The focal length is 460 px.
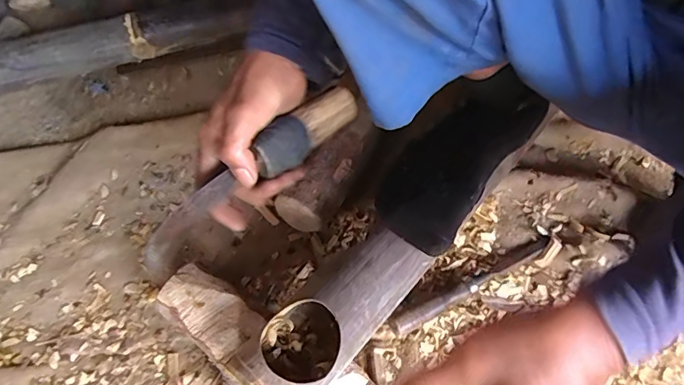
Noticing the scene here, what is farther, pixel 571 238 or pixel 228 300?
pixel 571 238

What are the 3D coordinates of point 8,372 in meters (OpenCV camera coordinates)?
(-0.365, 0.198, 0.508)

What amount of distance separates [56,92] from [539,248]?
0.714 meters

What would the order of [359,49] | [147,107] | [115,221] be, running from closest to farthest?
[359,49] < [115,221] < [147,107]

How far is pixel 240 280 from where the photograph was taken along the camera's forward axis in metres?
0.555

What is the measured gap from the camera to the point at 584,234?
0.563 meters

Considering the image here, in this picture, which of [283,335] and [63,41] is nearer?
[283,335]

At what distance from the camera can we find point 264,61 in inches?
14.87

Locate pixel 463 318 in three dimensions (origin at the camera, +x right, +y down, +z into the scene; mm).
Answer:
(138, 142, 526)

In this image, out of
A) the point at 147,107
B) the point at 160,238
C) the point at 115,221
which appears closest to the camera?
the point at 160,238

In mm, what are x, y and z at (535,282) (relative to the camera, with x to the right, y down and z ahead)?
(228, 106, 546)

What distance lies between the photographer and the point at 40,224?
58.7cm

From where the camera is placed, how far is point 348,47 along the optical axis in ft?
0.939

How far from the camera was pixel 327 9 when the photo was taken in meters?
0.260

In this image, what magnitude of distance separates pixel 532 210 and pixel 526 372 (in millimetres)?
390

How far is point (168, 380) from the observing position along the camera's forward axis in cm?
50.9

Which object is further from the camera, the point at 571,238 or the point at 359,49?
the point at 571,238

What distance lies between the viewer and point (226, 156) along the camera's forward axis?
36.9 centimetres

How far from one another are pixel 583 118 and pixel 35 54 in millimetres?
651

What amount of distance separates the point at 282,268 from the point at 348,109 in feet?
0.721

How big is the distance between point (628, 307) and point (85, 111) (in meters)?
0.713

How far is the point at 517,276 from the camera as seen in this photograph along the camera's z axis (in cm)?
55.0

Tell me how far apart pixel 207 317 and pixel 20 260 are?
27.3 centimetres
